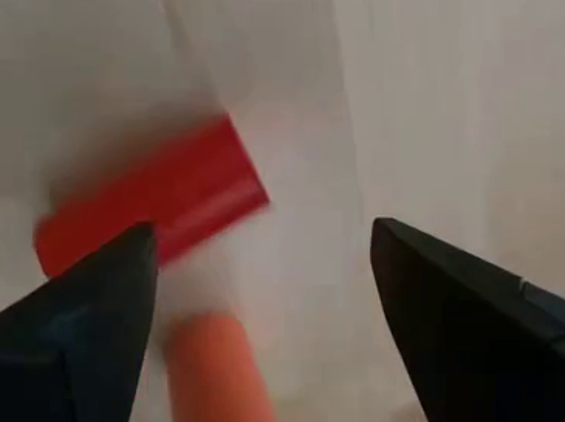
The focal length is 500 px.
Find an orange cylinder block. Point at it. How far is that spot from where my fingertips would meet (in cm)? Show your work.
Where the fingertips would meet: at (261, 244), depth ≈ 10.9 cm
Orange cylinder block: at (220, 374), depth ≈ 15.8 cm
Forward = object depth - fingertip depth = 15.8 - 10.9 = 4.9 cm
Right of the fingertips ≈ -0.8 cm
Down from the fingertips ≈ 5.0 cm
Distance = √(forward² + right² + down²) = √(4.9² + (-0.8)² + 5.0²) = 7.0 cm
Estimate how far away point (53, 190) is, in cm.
14.9
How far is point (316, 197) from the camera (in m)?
0.16
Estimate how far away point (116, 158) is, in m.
0.15
